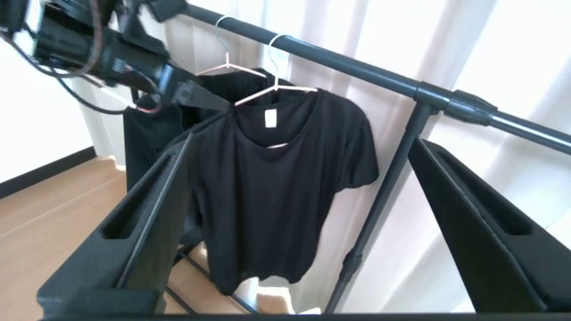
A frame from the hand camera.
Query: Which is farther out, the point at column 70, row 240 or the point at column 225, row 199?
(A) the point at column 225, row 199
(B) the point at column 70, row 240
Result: (B) the point at column 70, row 240
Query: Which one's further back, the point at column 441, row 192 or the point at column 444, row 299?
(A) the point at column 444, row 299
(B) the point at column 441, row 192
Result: (A) the point at column 444, row 299
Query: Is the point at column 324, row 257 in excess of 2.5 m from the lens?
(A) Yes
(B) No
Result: (B) No
